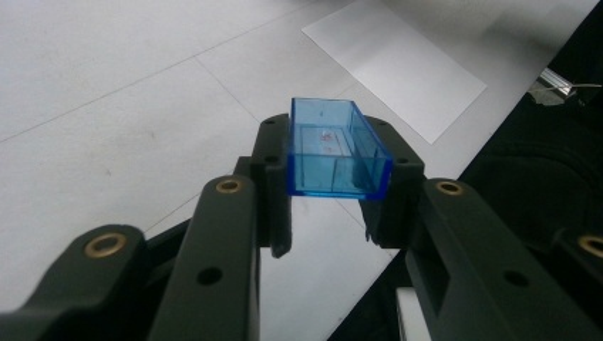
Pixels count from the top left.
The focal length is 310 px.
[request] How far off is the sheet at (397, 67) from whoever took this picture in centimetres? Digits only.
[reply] 27.3
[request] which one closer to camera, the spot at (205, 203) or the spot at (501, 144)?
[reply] spot at (205, 203)
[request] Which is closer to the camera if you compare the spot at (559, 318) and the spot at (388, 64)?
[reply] spot at (559, 318)
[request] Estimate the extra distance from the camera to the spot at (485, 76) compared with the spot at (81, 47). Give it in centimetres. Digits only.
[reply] 8.6
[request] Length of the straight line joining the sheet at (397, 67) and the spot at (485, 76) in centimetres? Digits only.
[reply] 9.6
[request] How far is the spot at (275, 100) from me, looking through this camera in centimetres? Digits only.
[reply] 22.7
